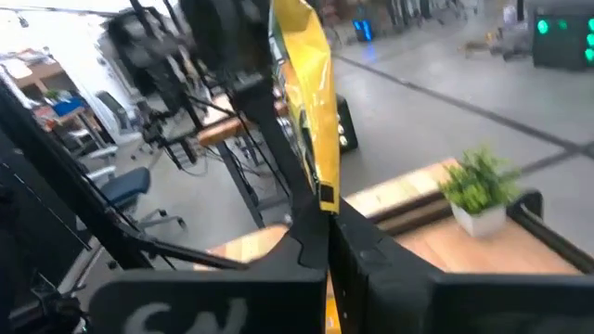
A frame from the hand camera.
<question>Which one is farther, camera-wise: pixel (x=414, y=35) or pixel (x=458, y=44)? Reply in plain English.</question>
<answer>Of pixel (x=414, y=35) and pixel (x=458, y=44), the one sitting further away is pixel (x=414, y=35).</answer>
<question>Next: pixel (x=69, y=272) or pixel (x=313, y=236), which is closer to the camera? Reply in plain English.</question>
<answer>Of the two, pixel (x=69, y=272) and pixel (x=313, y=236), the one nearest the camera is pixel (x=313, y=236).</answer>
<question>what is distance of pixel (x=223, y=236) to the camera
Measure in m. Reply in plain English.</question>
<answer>Looking through the camera, pixel (x=223, y=236) is about 2.30m away.</answer>
